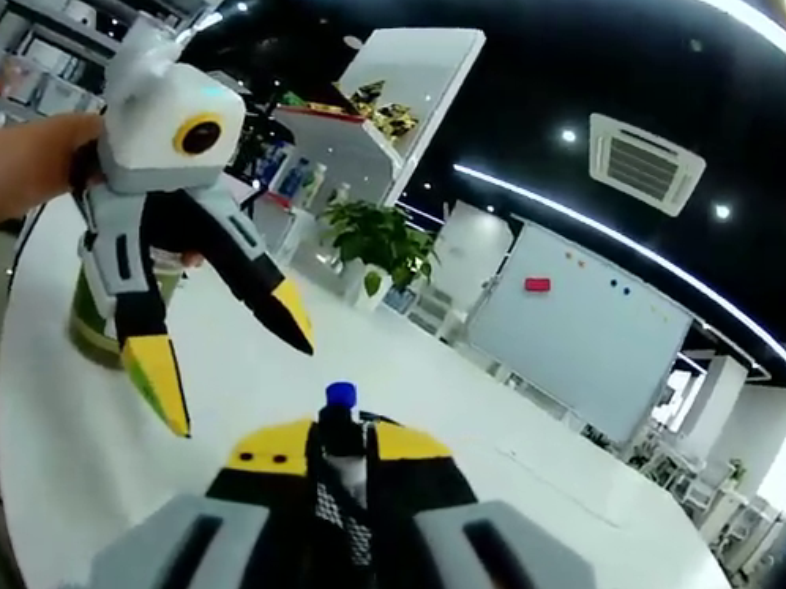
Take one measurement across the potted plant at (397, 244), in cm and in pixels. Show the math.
Real size ≈ 27.3 cm
Endpoints: (341, 260), (429, 236)
Size in pixels = √((429 - 341)² + (260 - 236)²) = 91 px
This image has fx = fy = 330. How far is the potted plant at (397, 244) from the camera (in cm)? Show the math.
Distance from the camera = focal length × real size / size in pixels = 330 × 27.3 / 91 = 99.0 cm
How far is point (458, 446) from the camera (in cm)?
39.7
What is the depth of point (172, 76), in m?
0.13
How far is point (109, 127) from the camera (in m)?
0.13
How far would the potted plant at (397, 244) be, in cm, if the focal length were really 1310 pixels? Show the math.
Distance from the camera = focal length × real size / size in pixels = 1310 × 27.3 / 91 = 393.0 cm
